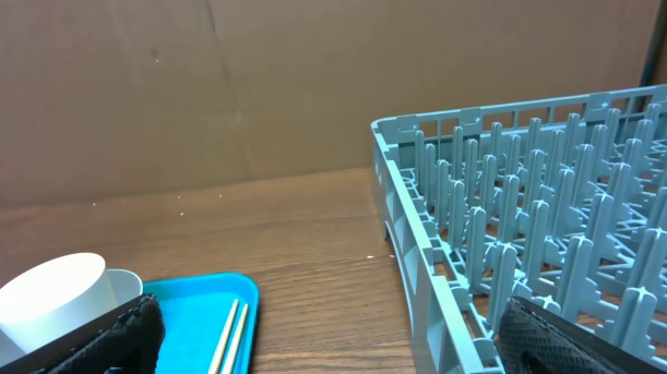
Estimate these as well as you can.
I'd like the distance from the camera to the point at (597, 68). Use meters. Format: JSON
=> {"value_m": 0.566}
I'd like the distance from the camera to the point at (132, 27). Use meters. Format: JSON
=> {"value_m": 0.517}
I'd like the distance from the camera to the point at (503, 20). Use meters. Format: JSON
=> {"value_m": 0.530}
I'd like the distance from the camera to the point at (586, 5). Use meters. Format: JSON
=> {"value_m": 0.525}
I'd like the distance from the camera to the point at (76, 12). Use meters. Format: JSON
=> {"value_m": 0.506}
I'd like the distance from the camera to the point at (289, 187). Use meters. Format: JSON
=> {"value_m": 0.597}
